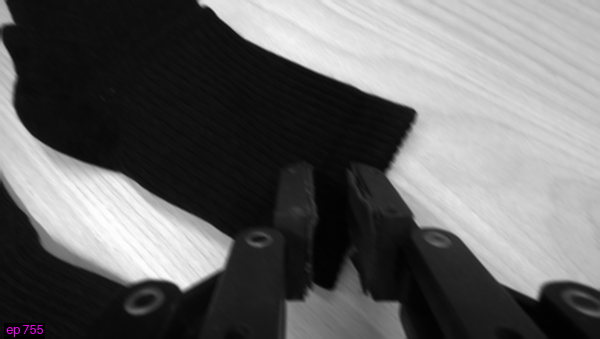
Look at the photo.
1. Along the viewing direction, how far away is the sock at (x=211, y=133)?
111 millimetres
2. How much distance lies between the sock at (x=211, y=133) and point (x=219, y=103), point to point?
14 millimetres
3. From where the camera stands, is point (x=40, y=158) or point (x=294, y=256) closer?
point (x=294, y=256)
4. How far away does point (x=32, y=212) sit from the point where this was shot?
125 millimetres
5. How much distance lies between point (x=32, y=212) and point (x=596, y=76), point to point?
232 millimetres
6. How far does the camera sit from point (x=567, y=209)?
111 millimetres
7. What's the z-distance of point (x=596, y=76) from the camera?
127 millimetres
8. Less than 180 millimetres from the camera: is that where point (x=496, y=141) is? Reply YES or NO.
YES
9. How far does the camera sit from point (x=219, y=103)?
119 millimetres
